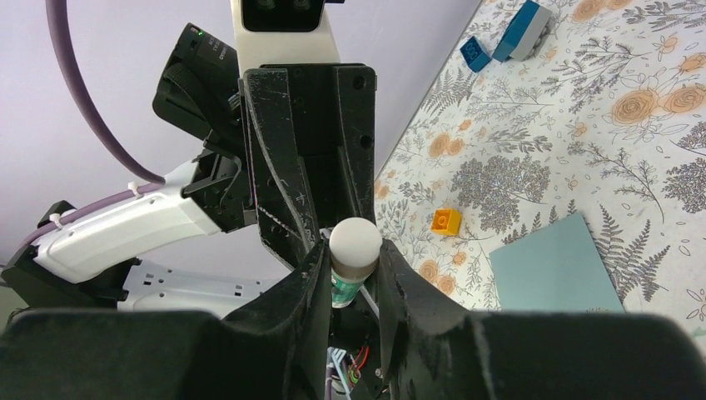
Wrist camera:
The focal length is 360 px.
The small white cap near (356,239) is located 17 millimetres from the end effector's fingertips.
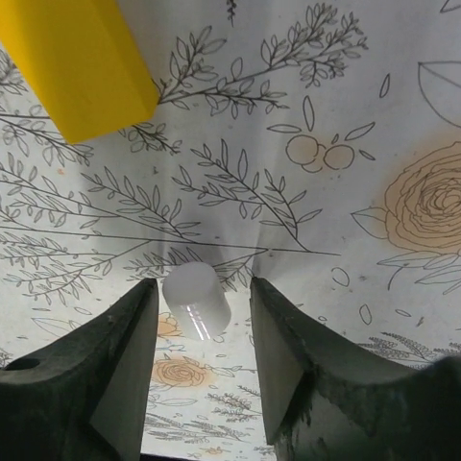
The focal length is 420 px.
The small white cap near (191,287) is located 9 millimetres from the end effector's fingertips.
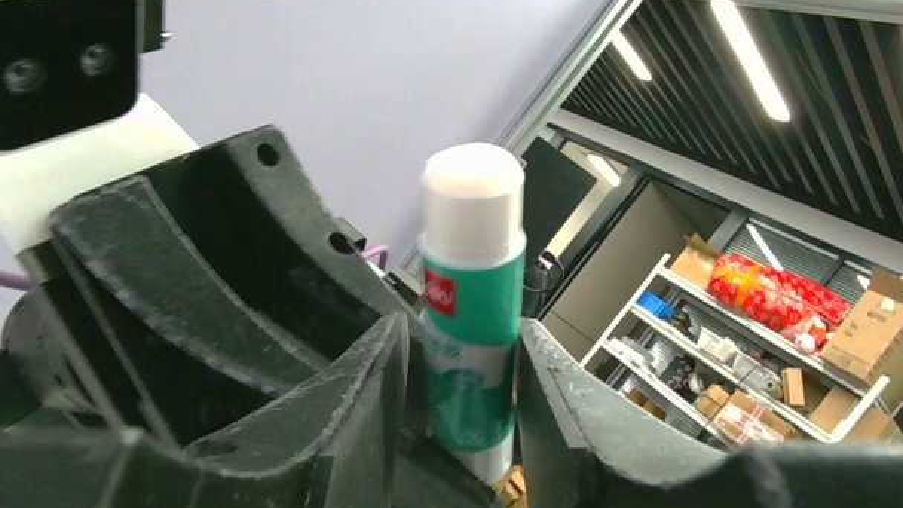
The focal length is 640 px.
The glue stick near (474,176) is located 51 millimetres from the end effector's fingertips.
